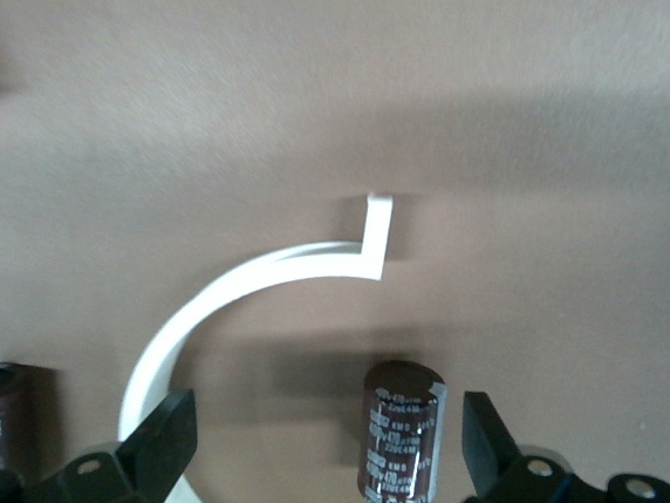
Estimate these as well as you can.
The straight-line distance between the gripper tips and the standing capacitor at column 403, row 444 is 0.028 m.
